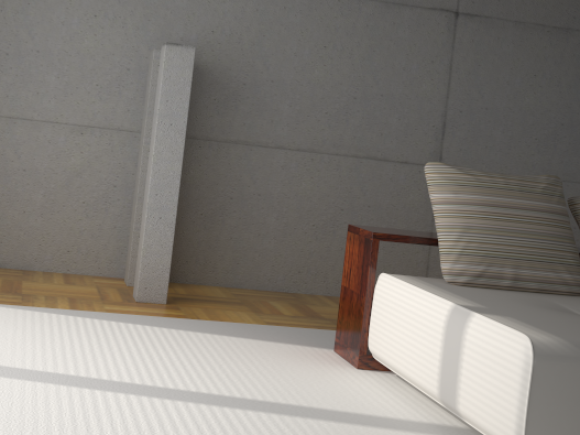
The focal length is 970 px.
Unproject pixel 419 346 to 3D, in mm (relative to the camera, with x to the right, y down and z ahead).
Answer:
(580, 575, 4505)

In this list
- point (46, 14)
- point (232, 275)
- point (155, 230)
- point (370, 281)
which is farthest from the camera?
point (232, 275)

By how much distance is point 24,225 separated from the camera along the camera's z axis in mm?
6969

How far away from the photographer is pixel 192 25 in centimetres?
714

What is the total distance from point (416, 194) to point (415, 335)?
3288mm

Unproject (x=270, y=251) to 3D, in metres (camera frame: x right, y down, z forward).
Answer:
(-0.15, 0.26, 7.47)

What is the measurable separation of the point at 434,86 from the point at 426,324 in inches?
142

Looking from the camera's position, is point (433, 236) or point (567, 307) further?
point (433, 236)

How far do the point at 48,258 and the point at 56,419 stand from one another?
140 inches

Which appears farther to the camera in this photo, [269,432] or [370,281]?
[370,281]

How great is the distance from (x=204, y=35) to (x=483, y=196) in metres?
2.91

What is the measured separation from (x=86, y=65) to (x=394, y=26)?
240cm

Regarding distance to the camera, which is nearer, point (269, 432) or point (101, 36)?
point (269, 432)

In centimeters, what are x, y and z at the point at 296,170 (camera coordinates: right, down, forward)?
(5, -36, 747)

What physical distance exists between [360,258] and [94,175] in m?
2.61

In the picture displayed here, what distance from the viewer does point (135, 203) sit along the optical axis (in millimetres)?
6839

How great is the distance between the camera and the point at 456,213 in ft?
16.6

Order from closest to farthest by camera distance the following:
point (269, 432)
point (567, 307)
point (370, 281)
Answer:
1. point (269, 432)
2. point (567, 307)
3. point (370, 281)

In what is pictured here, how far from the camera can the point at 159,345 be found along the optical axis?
5115 millimetres

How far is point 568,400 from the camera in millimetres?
3673

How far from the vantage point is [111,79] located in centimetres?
703

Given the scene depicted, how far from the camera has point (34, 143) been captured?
22.7 ft

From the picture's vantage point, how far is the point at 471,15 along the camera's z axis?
772cm
